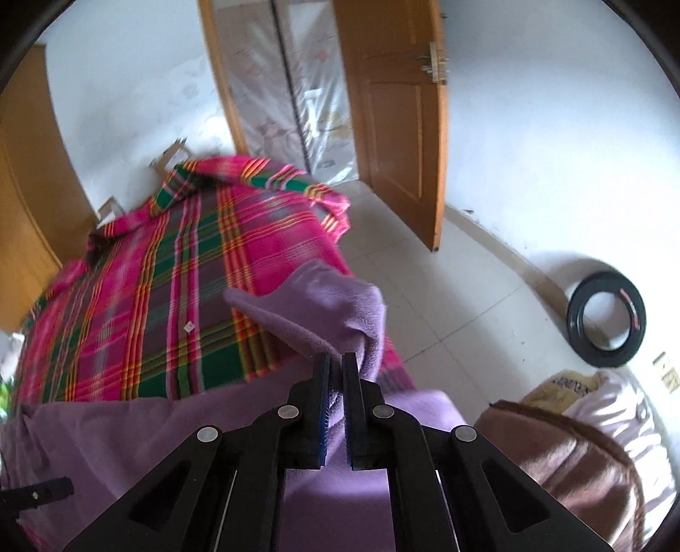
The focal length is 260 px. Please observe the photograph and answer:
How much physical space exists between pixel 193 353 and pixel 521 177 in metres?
1.230

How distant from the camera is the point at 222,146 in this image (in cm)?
117.4

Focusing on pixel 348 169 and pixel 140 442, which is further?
pixel 348 169

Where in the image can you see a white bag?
(612, 399)

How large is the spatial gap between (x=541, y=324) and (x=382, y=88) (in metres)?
1.370

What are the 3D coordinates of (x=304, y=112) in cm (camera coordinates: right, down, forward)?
(-23.8, -122.1, 147.6)

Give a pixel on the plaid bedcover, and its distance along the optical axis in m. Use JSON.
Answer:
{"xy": [179, 289], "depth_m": 0.264}

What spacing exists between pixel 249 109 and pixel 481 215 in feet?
4.998

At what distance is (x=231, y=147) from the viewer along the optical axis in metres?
1.205

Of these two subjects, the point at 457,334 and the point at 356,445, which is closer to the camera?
the point at 356,445

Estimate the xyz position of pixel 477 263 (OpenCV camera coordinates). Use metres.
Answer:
(0.678, -0.137, 1.156)

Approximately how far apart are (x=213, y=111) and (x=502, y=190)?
1.502 metres

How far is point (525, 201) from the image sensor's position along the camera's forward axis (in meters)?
0.877

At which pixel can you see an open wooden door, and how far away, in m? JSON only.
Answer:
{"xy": [400, 123], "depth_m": 1.072}

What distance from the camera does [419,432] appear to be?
6.8cm

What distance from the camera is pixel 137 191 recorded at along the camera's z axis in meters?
1.074

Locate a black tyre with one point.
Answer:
(606, 325)

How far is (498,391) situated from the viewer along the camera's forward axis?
74.6cm

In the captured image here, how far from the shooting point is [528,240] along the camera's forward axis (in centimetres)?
95.2

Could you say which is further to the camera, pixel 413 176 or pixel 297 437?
pixel 413 176

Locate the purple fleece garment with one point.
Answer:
[323,314]

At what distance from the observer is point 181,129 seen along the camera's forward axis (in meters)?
1.000
